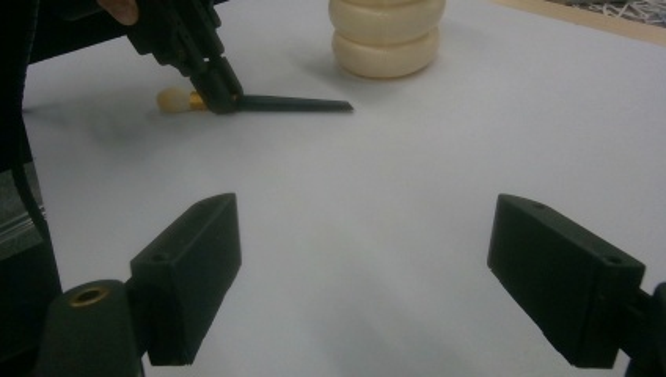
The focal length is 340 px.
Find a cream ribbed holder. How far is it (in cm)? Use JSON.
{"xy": [387, 30], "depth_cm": 27.7}
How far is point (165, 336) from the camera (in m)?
0.067
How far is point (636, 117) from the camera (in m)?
0.253
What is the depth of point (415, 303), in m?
0.174
